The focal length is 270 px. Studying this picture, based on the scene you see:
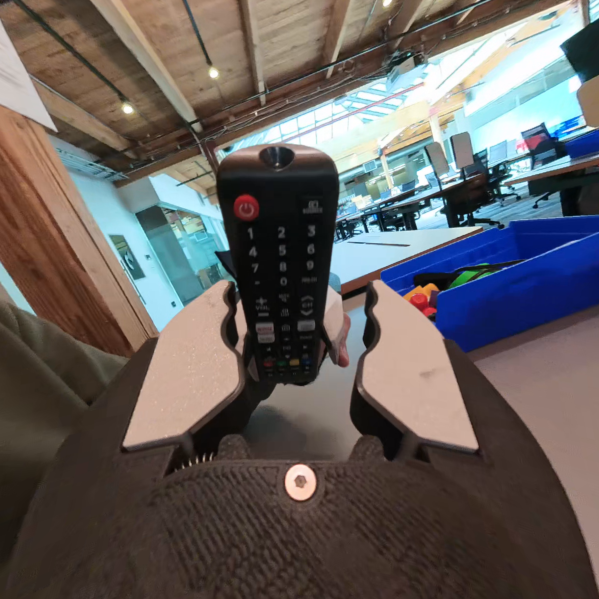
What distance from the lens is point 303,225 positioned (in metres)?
0.106

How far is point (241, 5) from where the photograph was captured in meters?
2.943

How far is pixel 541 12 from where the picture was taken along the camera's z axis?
4.415 meters

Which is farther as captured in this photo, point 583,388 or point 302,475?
point 583,388

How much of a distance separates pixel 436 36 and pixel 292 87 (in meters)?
2.621

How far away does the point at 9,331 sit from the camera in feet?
0.970

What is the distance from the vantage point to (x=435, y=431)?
0.206 ft

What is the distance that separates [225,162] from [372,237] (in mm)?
1544

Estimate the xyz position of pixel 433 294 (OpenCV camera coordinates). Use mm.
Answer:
(216, -9, 426)

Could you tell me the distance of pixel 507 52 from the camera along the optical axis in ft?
15.861

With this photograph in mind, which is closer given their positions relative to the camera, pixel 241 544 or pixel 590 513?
pixel 241 544

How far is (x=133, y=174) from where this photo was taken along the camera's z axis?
4818 millimetres

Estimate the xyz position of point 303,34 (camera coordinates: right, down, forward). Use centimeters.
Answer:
(6.2, -379.4, 374.8)

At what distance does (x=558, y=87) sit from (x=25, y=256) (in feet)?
23.227

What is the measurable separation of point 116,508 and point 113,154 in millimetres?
5767

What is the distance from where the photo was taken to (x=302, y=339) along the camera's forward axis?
15.6 centimetres

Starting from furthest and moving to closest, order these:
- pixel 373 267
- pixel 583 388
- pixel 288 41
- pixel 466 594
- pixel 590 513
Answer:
1. pixel 288 41
2. pixel 373 267
3. pixel 583 388
4. pixel 590 513
5. pixel 466 594

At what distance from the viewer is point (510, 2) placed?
4.420 m

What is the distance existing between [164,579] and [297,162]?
10.8cm

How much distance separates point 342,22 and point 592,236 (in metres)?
4.790

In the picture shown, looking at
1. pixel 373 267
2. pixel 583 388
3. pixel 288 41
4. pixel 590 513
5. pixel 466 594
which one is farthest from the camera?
pixel 288 41

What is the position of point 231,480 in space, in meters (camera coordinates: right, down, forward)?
(-0.013, 0.034, 0.051)

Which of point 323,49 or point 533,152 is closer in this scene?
point 533,152
